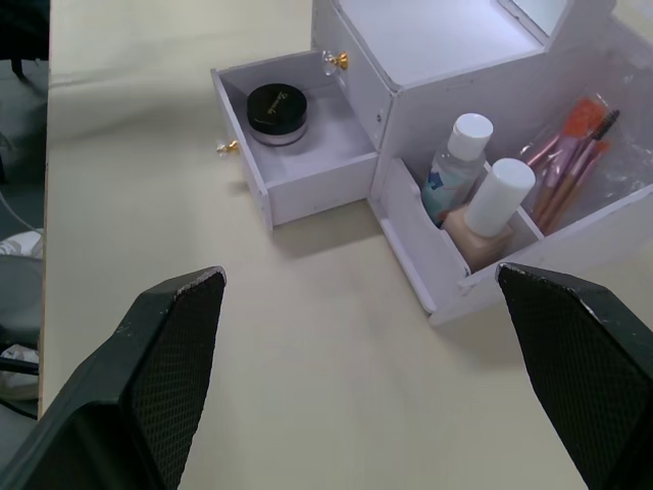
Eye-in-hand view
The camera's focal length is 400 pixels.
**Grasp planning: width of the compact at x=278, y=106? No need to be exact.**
5cm

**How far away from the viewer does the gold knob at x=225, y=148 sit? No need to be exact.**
33cm

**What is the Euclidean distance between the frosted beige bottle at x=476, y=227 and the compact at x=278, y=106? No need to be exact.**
20cm

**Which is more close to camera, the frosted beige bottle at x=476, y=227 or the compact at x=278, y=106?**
The frosted beige bottle

